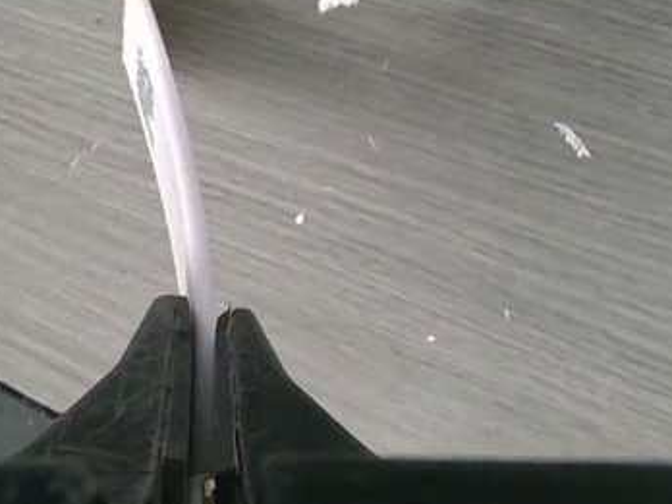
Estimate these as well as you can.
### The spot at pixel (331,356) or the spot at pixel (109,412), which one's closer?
spot at pixel (109,412)

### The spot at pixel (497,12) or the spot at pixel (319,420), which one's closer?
spot at pixel (319,420)

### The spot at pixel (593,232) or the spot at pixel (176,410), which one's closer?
spot at pixel (176,410)

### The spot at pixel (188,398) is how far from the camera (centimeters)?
9.8

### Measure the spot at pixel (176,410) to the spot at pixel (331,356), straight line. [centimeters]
16.5

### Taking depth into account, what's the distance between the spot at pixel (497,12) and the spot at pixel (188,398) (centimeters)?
12.9

